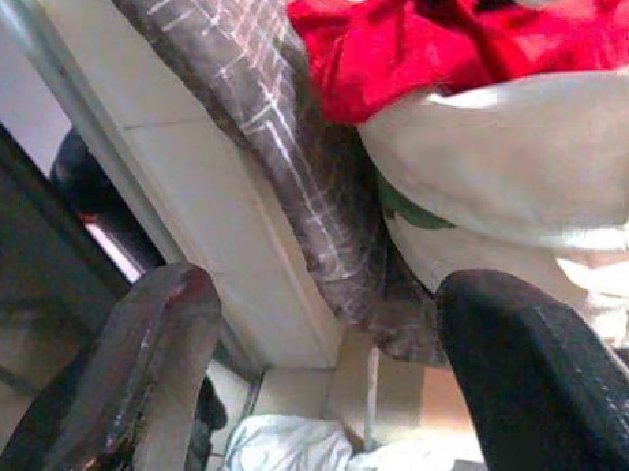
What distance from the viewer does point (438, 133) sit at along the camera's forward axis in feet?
1.192

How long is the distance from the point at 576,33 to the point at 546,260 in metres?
0.153

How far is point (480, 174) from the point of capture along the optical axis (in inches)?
14.41

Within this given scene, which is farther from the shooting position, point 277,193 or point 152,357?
point 277,193

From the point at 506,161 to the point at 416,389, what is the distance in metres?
0.619

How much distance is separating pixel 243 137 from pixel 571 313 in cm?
37.0

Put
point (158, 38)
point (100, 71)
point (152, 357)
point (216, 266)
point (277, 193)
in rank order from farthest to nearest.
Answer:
point (216, 266), point (100, 71), point (277, 193), point (158, 38), point (152, 357)

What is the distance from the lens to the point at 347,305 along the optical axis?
526mm

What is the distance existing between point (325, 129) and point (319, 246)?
10.1 centimetres

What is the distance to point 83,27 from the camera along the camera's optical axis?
53.6 centimetres

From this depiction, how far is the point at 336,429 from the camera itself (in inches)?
33.12

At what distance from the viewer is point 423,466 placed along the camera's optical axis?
83.0 centimetres

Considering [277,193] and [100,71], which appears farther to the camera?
[100,71]

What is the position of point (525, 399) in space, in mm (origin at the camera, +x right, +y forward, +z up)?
(27, 73, -21)

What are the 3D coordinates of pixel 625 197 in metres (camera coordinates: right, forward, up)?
(0.184, 0.337, 0.023)

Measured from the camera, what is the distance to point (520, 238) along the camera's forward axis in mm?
390

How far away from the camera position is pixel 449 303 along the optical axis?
102 mm

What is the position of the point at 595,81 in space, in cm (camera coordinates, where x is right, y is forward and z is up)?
(14.3, 28.8, 7.9)

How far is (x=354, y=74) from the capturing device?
35.0cm

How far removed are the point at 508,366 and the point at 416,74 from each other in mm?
288

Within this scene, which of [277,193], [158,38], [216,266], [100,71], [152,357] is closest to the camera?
[152,357]

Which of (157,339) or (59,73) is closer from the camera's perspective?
(157,339)

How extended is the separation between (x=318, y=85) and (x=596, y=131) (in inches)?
6.90
